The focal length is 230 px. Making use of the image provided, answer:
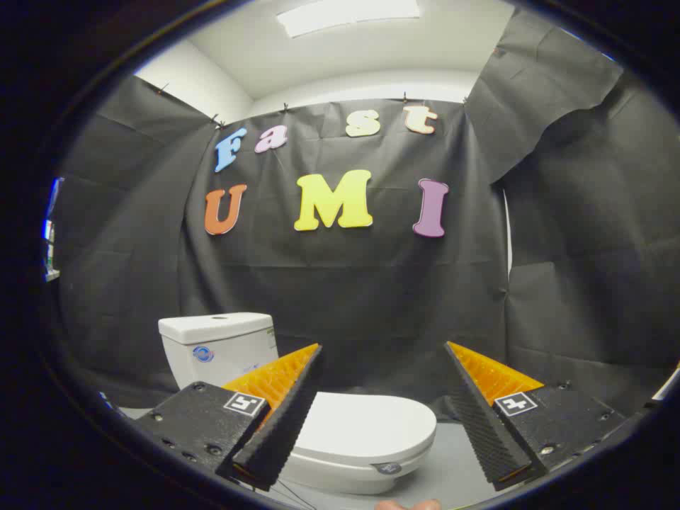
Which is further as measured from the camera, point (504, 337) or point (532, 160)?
point (504, 337)

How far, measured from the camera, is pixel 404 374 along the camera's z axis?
3.279 ft

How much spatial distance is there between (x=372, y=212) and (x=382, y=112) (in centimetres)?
76.7

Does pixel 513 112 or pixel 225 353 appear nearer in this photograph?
pixel 225 353

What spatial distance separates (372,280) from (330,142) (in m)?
0.91

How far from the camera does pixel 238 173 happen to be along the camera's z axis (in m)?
1.26

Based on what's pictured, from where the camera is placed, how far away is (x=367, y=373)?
3.421ft

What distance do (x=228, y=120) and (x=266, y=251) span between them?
1400 millimetres

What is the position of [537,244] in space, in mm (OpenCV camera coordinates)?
(701, -51, 595)

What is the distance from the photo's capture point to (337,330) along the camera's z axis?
108.2 centimetres

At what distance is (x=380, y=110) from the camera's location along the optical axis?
111.4cm

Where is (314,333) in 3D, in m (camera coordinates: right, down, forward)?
(-0.147, 0.458, 1.103)

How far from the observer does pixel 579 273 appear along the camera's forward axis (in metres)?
0.39

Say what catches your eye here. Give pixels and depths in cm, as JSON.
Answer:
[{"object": "tank", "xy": [220, 347], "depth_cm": 45.6}]

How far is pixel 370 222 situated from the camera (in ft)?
3.50

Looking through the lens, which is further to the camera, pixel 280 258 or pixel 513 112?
pixel 280 258

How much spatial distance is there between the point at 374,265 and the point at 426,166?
2.091ft

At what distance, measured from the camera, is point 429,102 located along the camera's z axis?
105.4 cm
